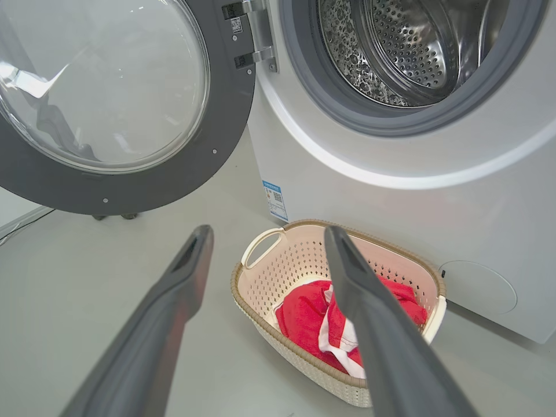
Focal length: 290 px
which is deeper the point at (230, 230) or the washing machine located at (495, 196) The point at (230, 230) is the farther one.
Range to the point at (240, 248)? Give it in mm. Somewhere near 753mm.
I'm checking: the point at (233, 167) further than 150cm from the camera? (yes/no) no
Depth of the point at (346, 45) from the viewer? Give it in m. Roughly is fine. Close to 0.69m.
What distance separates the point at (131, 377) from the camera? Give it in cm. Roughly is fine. It's about 5cm away.
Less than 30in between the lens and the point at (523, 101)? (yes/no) yes
